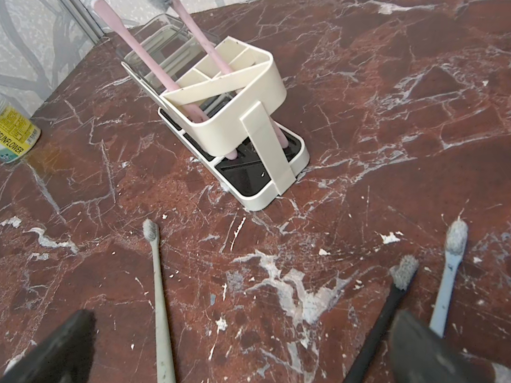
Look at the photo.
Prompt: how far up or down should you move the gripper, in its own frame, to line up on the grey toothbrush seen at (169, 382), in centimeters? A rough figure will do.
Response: 16 down

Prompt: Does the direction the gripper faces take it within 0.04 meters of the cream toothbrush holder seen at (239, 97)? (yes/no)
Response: yes

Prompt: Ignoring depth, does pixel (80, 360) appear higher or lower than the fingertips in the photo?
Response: lower

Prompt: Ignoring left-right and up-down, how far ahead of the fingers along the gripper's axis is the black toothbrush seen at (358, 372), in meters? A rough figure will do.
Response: 0.05

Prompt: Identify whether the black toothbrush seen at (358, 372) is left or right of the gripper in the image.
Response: right

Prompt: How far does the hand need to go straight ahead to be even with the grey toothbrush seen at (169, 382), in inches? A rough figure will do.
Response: 3

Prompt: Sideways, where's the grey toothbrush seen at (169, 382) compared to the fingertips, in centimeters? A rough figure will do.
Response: 5 left

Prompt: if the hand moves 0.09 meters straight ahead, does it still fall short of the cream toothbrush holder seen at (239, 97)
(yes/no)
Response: yes

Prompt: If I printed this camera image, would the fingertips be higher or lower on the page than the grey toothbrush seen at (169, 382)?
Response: higher

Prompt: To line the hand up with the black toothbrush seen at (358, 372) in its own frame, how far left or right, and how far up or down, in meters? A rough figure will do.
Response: 0.07 right, 0.11 down

